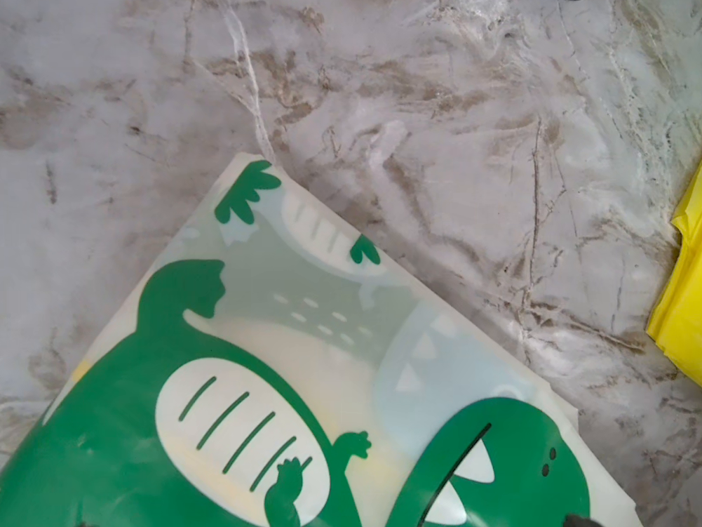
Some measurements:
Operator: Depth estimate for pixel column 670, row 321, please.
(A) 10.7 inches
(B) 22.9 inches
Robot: A
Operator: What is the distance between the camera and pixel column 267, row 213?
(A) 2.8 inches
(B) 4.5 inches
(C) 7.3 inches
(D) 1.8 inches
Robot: C
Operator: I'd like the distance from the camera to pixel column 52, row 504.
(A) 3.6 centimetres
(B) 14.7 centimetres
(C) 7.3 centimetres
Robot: B
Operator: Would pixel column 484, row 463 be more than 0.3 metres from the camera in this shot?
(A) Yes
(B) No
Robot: B
